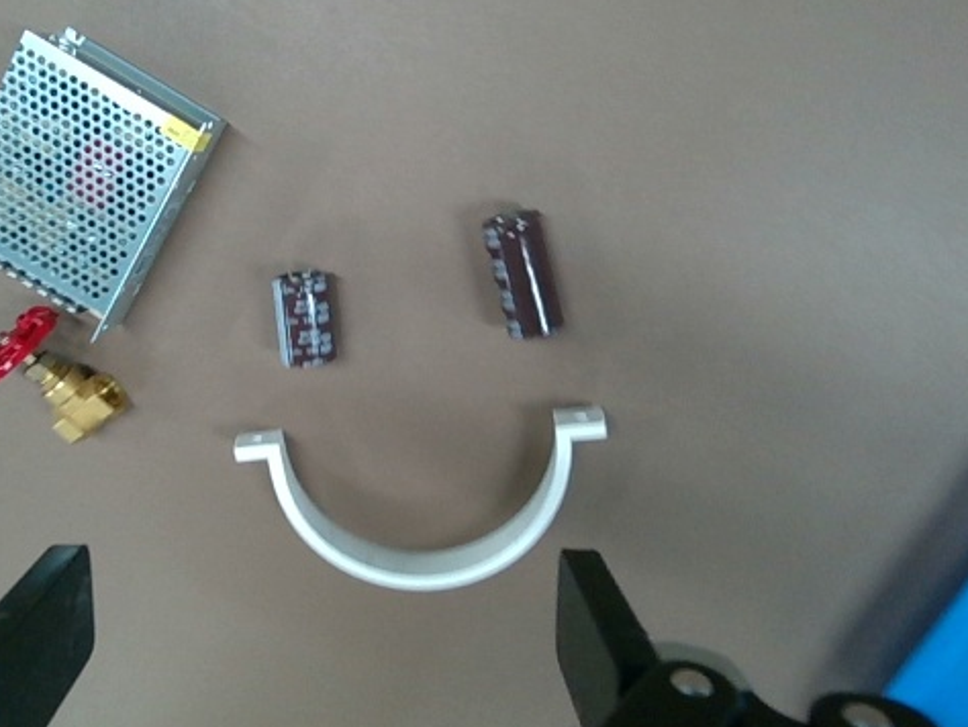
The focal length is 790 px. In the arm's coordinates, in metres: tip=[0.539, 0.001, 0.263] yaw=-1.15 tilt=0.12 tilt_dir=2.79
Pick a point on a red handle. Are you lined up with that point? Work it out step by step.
Red handle: pixel (15, 348)
Spot straight below the gripper: (396, 321)
Offset right in the image ≈ -0.199 m
Offset up in the image ≈ -0.007 m
Image right, in the arm's axes = (cos(yaw), sin(yaw)) = (cos(-1.15), sin(-1.15)) = (0.408, -0.913)
Image up, in the arm's axes = (-sin(yaw), cos(yaw)) = (0.913, 0.408)
Move = offset right × image right + offset up × image up = -0.199 × (0.408, -0.913) + (-0.007) × (0.913, 0.408) = (-0.088, 0.179) m
Target = tip + move = (0.539, 0.001) + (-0.088, 0.179) = (0.451, 0.180) m
Length of the move = √((-0.088)² + 0.179²) = 0.199 m
Lined up (within 0.02 m)? 0.199 ≥ 0.02, so no
